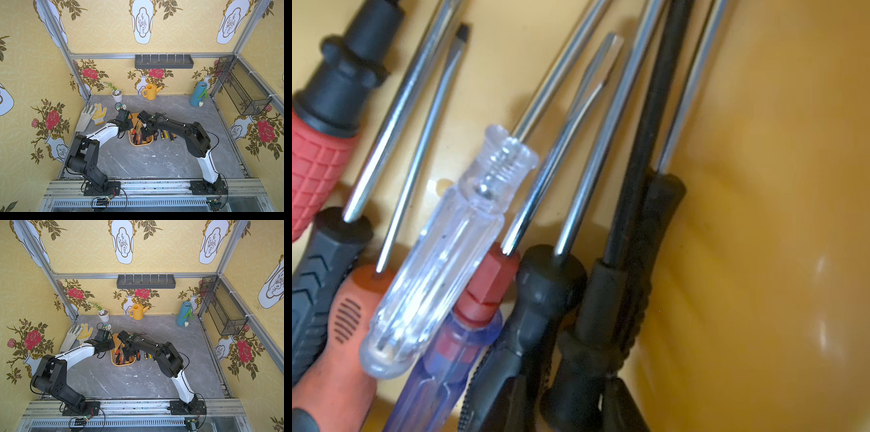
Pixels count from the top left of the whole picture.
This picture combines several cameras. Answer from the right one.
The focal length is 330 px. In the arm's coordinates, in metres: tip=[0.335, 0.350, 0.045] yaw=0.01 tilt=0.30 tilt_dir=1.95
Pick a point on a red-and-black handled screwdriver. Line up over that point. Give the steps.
Red-and-black handled screwdriver: pixel (293, 179)
Going straight down, the gripper lands at: (552, 394)
Error right in the image ≈ -0.073 m
Error up in the image ≈ 0.058 m
Image right, in the arm's axes = (cos(yaw), sin(yaw)) = (cos(0.01), sin(0.01)) = (1.000, 0.010)
Image up, in the arm's axes = (-sin(yaw), cos(yaw)) = (-0.010, 1.000)
Move = error right · image right + error up · image up = -0.073 · (1.000, 0.010) + 0.058 · (-0.010, 1.000) = (-0.074, 0.057) m
Target = tip + move = (0.335, 0.350) + (-0.074, 0.057) = (0.261, 0.407) m
Distance to move = √((-0.074)² + 0.057²) = 0.093 m
Lined up before moving (within 0.02 m)? 0.093 ≥ 0.02, so no
